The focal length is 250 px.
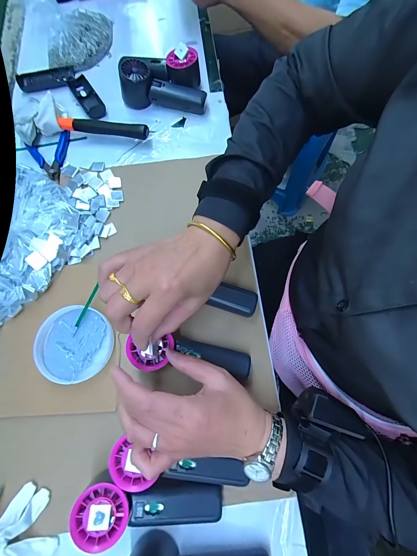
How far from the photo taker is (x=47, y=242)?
37.5 cm

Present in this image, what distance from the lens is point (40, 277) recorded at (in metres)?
0.37

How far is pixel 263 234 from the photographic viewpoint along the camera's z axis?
1.21 meters

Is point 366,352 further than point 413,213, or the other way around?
point 366,352

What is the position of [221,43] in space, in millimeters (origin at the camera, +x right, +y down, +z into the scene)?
(33, -585, 634)

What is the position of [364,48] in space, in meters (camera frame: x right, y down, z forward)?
(0.129, -0.189, 0.209)

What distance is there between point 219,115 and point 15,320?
1.587 feet

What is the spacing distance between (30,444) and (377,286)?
43.2cm

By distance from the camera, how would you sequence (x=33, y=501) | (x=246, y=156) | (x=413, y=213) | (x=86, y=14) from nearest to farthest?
(x=413, y=213) → (x=246, y=156) → (x=33, y=501) → (x=86, y=14)

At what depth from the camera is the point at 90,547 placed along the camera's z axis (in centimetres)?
25.2

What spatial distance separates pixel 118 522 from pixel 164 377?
0.15 m

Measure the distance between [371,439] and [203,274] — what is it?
0.852ft

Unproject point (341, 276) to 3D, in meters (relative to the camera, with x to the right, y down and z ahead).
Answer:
(0.121, -0.001, 0.232)

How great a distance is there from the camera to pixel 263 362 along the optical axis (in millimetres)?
363

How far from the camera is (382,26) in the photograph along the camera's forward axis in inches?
7.69

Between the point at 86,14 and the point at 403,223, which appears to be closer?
the point at 403,223

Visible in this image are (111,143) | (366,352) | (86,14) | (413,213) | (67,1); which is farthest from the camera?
(67,1)

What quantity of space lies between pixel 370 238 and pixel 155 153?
0.39 m

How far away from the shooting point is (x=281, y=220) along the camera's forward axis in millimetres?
1227

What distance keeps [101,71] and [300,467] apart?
2.400ft

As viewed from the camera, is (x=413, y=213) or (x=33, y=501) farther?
(x=33, y=501)

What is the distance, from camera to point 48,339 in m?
0.35

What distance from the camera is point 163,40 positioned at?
555 millimetres
